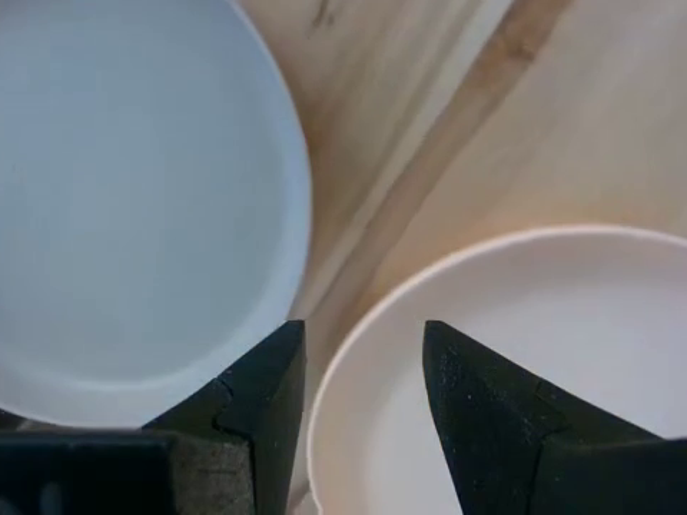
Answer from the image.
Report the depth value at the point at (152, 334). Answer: 7.4 inches
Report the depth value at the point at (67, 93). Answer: 6.4 inches
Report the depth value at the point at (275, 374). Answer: 3.0 inches
